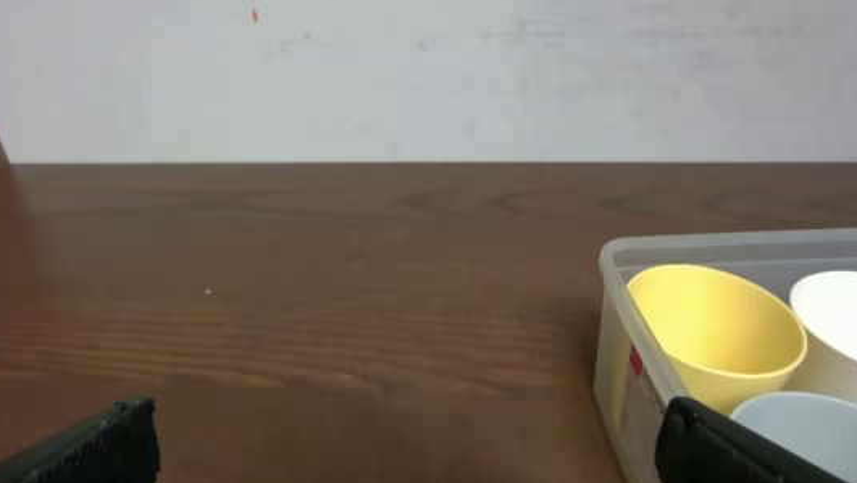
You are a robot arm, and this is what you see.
<question>Tell the distance of the fingers tips to the container seen at (775, 256). [metres] Answer in JSON.</question>
<answer>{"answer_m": 0.265}</answer>
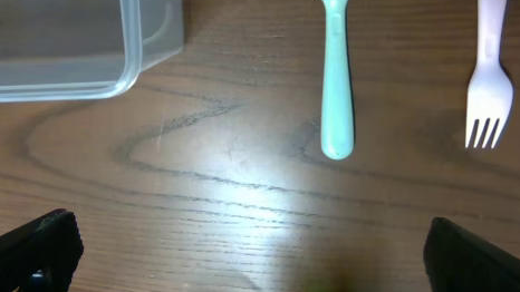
<question>Tell the distance of the fingers tips to the fork. [metres] Answer in JSON.</question>
<answer>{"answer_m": 0.204}</answer>
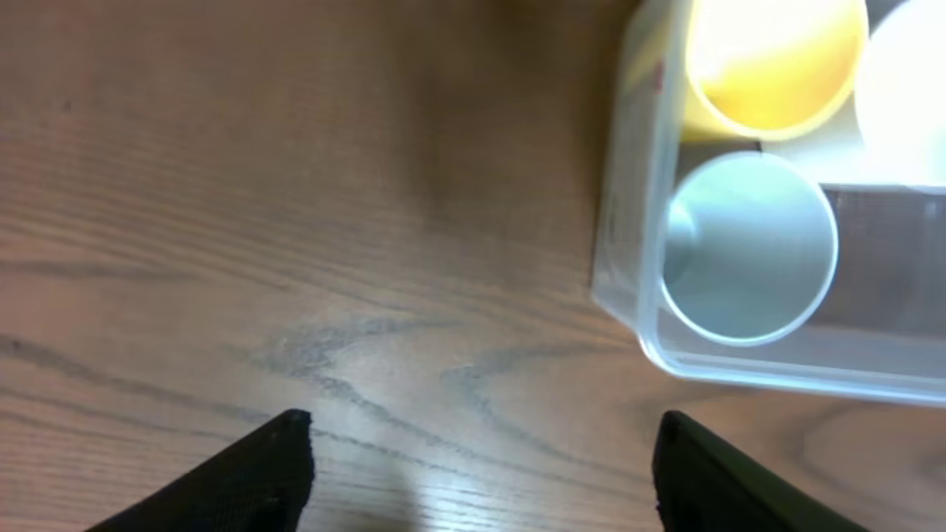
<question>Tell the distance of the fingers tips to the container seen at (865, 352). [metres] Answer in JSON.</question>
<answer>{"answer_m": 0.315}</answer>
